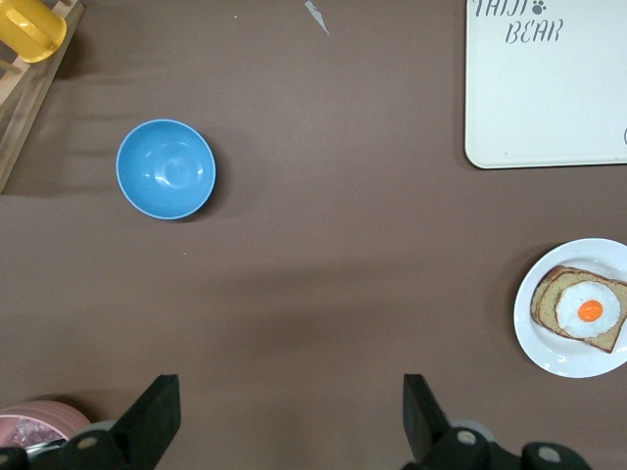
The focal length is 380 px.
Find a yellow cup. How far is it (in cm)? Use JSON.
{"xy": [30, 24], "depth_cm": 44.6}
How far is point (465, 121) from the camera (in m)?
0.562
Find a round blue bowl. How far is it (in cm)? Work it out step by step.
Position in the image: (166, 169)
Opposite edges: (166, 119), (166, 219)
Size in pixels = 219 - 119 = 100 px
Physical size ≈ 13.6 cm
Distance = focal length · physical size / size in pixels = 380 · 13.6 / 100 = 51.7 cm
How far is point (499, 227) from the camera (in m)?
0.585
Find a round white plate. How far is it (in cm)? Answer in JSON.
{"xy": [549, 348], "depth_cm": 59.4}
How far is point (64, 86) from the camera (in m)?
0.546
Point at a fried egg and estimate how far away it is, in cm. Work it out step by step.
Position in the image: (584, 309)
Opposite edges: (587, 281), (587, 336)
Size in pixels = 336 - 281 = 55 px
Physical size ≈ 8.1 cm
Distance = focal length · physical size / size in pixels = 380 · 8.1 / 55 = 56.0 cm
